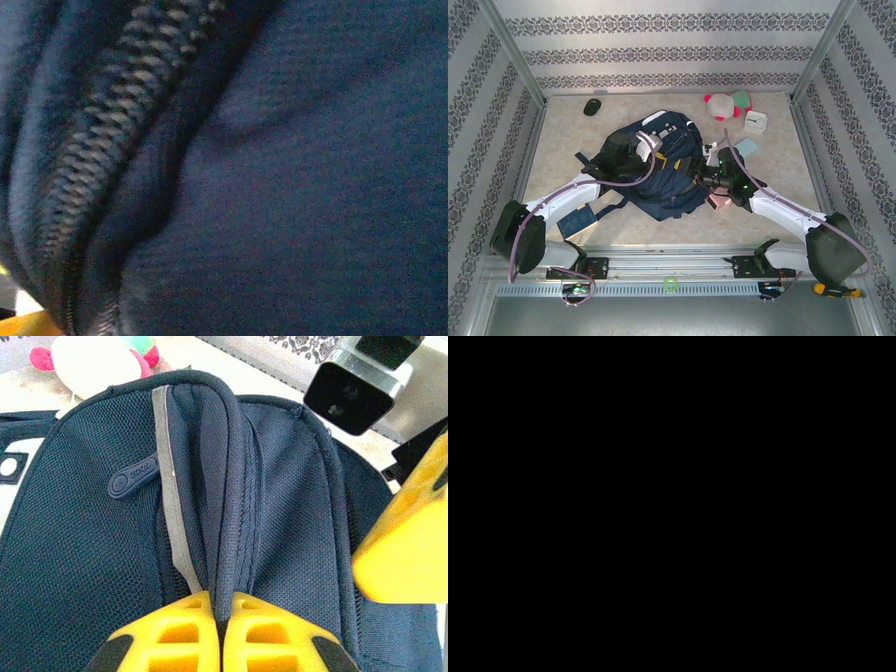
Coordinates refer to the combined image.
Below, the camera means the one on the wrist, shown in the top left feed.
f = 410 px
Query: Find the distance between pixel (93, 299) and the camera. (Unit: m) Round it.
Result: 0.07 meters
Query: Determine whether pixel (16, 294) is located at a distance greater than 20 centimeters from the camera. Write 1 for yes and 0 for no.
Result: 0
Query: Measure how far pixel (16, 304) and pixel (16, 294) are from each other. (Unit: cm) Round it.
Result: 1 centimeter
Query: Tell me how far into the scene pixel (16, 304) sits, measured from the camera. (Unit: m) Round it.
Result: 0.13 meters
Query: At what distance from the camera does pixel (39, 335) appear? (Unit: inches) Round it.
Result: 3 inches
